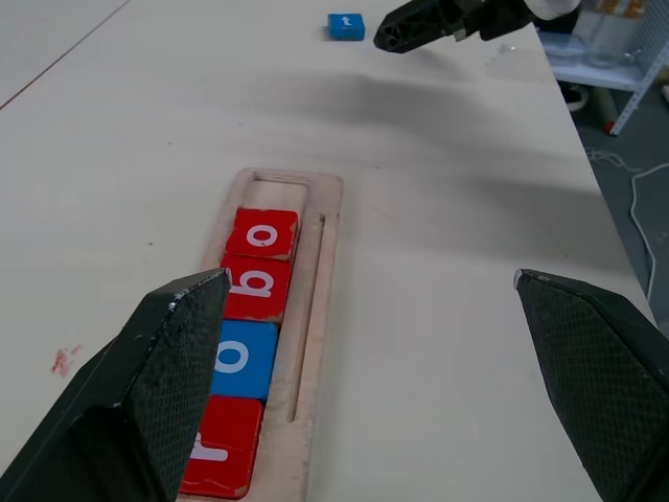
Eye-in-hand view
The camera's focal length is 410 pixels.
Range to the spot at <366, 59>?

Approximately 32.4 cm

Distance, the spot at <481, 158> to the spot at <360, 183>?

Approximately 8.3 cm

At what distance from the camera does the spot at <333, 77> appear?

Approximately 30.1 cm

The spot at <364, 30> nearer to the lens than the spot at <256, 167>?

No

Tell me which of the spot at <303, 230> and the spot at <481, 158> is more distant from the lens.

The spot at <481, 158>

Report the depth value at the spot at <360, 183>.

Approximately 23.2 cm

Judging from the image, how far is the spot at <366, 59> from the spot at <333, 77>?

Approximately 4.2 cm

